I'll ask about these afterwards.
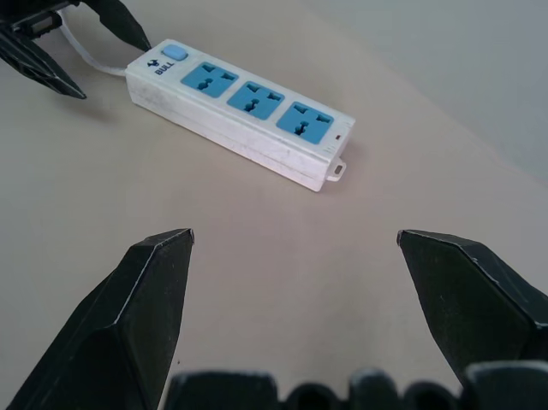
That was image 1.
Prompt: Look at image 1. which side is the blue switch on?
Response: left

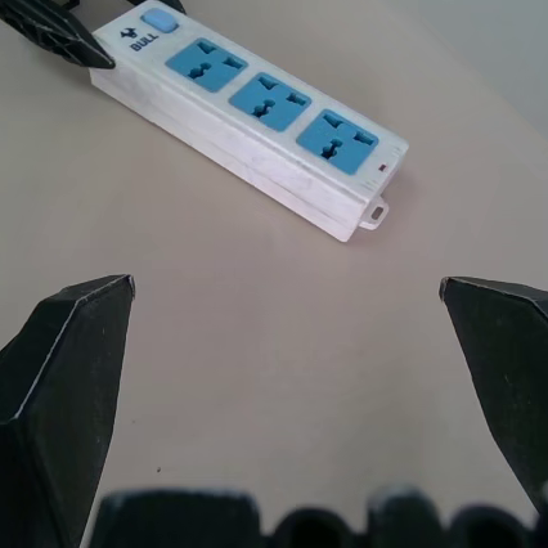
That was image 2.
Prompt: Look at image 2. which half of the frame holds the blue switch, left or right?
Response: left

